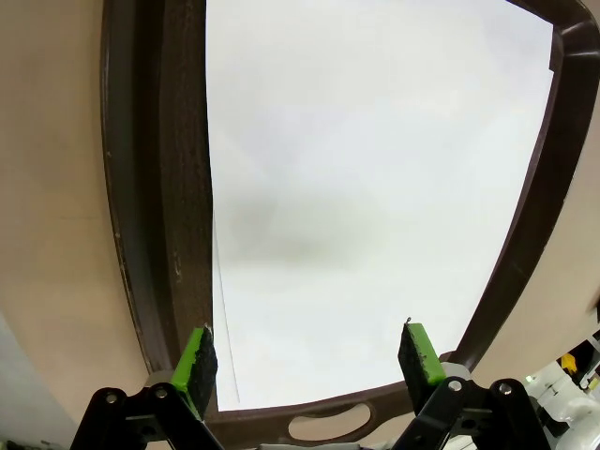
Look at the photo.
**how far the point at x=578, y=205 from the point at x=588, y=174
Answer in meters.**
about 0.035 m

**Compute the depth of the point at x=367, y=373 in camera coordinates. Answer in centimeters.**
about 27.6 cm

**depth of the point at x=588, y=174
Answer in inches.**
about 9.5 in

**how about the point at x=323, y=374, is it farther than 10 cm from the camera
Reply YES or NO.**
YES

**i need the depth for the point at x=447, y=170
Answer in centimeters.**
about 18.3 cm

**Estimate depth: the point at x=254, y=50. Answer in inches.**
about 4.9 in

